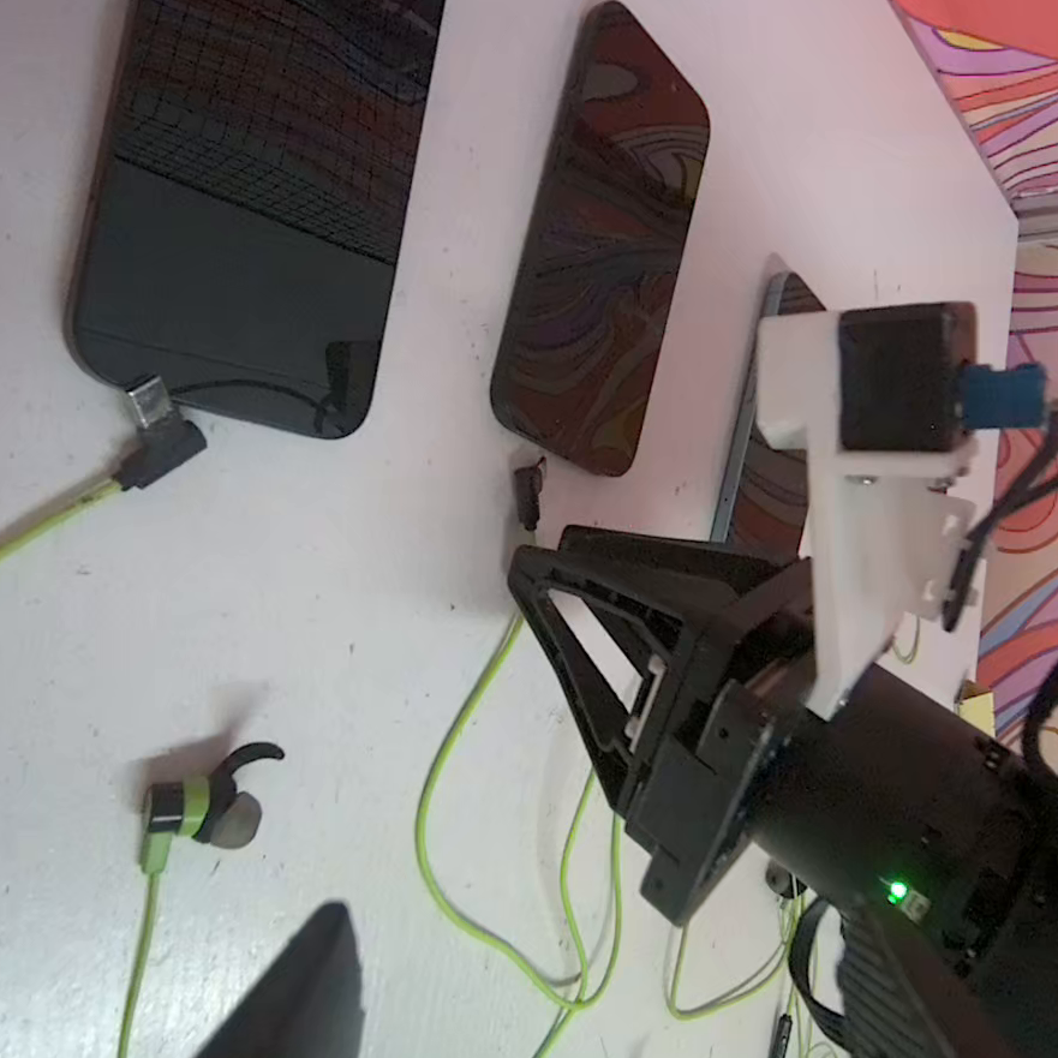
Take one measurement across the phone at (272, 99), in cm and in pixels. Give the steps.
Physical size ~ 7.4 cm
Edge pixels: (119, 70), (421, 129)
Size in pixels = sqrt((421 - 119)**2 + (129 - 70)**2) = 308 px
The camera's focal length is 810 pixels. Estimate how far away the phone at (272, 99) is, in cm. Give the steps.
Depth = focal length * physical size / size in pixels = 810 * 7.4 / 308 = 19.5 cm
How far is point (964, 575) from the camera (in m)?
0.199
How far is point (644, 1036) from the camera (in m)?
0.343
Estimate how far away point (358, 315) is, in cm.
21.3
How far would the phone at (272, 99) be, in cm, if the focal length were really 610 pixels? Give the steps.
Depth = focal length * physical size / size in pixels = 610 * 7.4 / 308 = 14.7 cm
